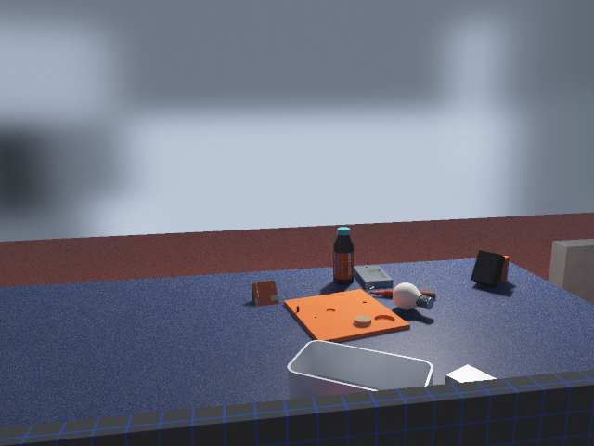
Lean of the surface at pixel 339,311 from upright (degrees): 89
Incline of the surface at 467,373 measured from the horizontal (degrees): 0
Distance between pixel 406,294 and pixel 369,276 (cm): 19
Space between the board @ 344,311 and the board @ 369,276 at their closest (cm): 3
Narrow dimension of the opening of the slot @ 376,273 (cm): 3
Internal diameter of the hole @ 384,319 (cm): 4
